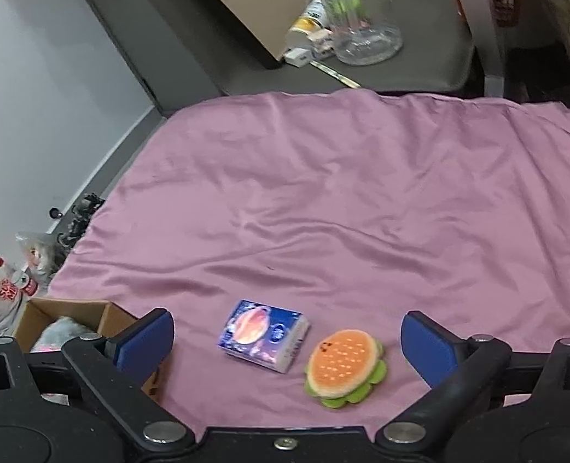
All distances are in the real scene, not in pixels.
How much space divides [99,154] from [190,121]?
1.05 m

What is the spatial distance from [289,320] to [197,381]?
0.11 meters

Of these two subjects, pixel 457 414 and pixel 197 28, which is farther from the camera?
pixel 197 28

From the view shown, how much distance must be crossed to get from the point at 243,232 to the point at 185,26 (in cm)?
43.6

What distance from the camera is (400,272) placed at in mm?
332

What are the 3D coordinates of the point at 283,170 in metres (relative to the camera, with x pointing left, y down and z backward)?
(0.002, -0.069, -0.464)

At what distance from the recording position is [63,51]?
4.072ft

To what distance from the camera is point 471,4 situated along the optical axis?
0.43 m

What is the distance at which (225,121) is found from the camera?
572 millimetres

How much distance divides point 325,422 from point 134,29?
1479 mm

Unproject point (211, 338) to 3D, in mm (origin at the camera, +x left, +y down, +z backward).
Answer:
(68, 101, -371)

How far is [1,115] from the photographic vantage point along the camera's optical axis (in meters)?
1.11

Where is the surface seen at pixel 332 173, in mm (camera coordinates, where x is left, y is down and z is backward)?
(-51, -63, -436)

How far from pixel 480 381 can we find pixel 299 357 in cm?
26.2

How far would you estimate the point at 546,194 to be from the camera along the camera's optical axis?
0.30m

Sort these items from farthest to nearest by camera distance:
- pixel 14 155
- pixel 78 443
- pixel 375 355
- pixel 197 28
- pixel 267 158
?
pixel 14 155 → pixel 197 28 → pixel 267 158 → pixel 375 355 → pixel 78 443

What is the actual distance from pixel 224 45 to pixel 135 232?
1.308ft

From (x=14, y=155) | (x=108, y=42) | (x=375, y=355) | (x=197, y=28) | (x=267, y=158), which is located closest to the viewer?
(x=375, y=355)

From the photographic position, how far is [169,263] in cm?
45.2

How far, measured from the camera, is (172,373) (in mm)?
362

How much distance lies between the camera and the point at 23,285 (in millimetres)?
1204

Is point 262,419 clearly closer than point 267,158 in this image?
Yes

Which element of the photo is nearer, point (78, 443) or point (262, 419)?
point (78, 443)
